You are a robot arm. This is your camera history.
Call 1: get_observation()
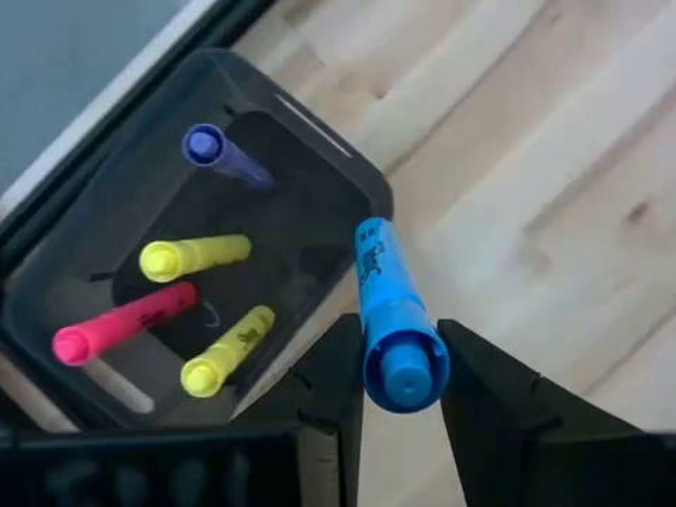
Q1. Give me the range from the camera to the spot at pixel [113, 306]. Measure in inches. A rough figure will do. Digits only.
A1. 13

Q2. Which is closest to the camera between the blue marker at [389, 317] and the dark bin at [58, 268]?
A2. blue marker

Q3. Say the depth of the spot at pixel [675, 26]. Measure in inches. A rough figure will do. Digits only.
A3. 12

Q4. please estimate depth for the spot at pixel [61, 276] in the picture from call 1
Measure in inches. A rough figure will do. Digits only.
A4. 11

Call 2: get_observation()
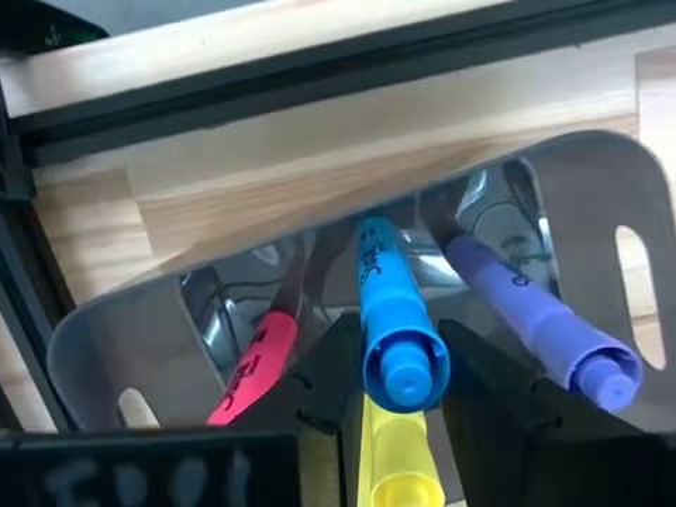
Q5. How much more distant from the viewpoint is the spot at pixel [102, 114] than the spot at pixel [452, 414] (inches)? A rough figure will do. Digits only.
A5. 4

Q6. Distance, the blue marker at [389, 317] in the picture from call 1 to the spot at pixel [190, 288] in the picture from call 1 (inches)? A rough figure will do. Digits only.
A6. 10

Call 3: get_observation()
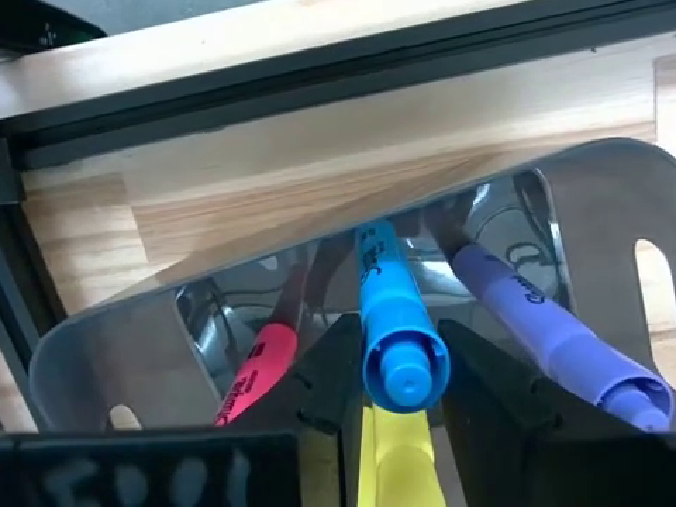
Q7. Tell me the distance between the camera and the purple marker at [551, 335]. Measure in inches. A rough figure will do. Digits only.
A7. 5

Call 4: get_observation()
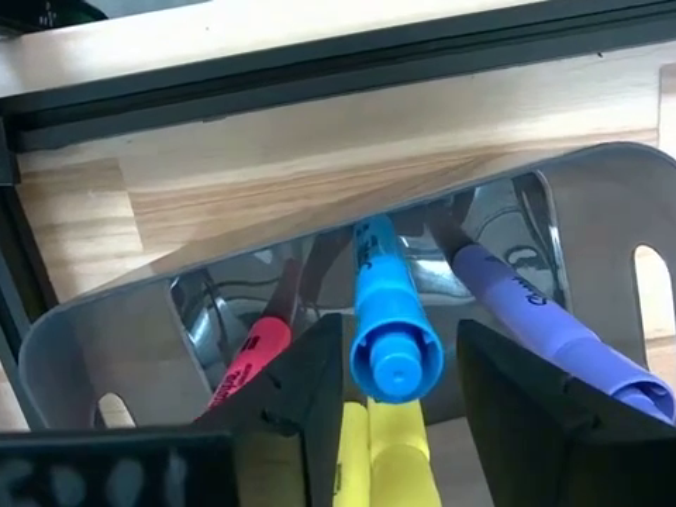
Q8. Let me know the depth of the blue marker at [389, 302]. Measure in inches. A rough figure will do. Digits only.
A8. 4

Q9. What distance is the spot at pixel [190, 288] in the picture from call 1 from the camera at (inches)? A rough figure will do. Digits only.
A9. 13

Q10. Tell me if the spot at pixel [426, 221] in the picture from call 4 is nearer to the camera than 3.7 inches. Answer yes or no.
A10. no

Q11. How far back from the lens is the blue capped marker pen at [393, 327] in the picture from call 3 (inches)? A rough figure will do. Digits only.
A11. 4

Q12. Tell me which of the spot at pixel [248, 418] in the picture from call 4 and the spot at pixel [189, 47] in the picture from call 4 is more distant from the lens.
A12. spot at pixel [189, 47] in the picture from call 4

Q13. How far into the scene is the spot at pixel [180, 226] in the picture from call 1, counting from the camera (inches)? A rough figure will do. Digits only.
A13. 13

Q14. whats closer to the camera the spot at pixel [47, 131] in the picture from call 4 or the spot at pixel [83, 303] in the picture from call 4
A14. spot at pixel [83, 303] in the picture from call 4

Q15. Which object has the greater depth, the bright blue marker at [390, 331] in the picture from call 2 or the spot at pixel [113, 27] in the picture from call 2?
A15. spot at pixel [113, 27] in the picture from call 2

